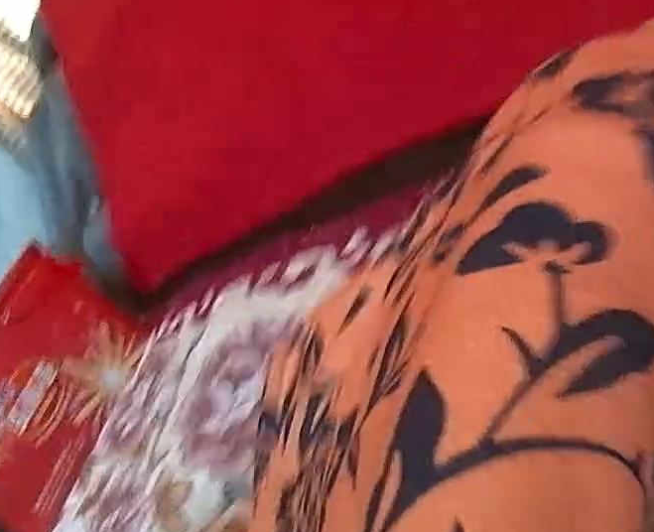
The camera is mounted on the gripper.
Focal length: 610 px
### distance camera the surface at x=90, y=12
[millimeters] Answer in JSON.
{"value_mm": 766}

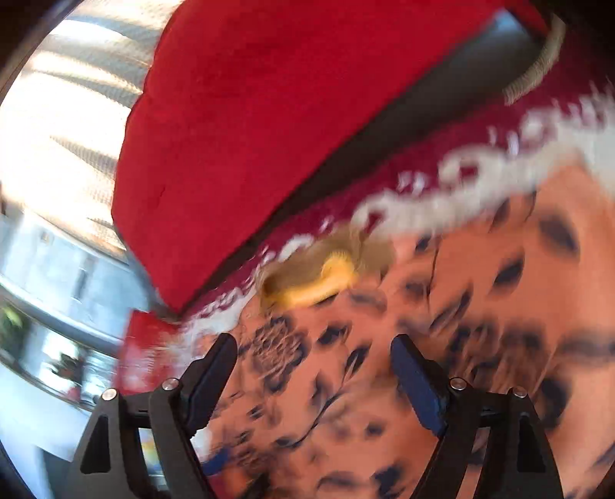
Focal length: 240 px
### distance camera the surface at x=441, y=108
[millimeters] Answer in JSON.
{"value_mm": 195}

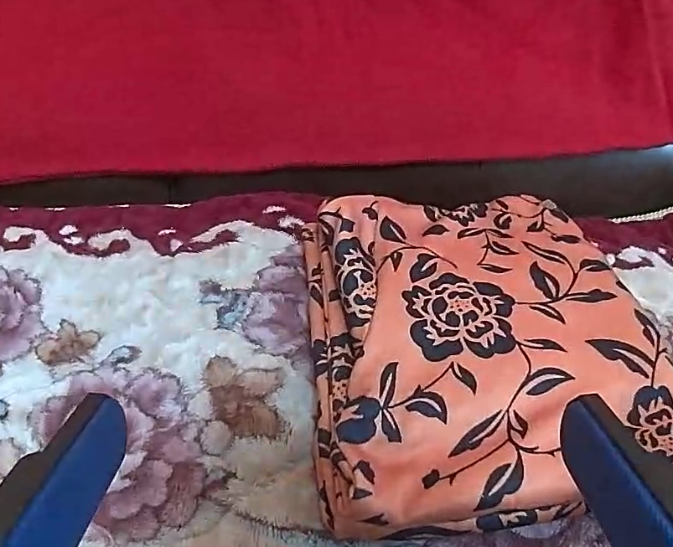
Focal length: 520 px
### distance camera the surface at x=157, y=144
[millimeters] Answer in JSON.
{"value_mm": 516}

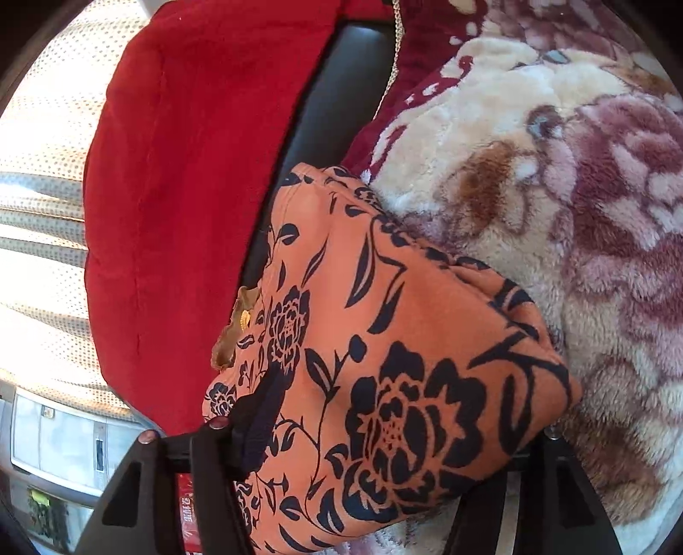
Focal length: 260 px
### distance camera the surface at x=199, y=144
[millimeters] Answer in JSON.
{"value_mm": 278}

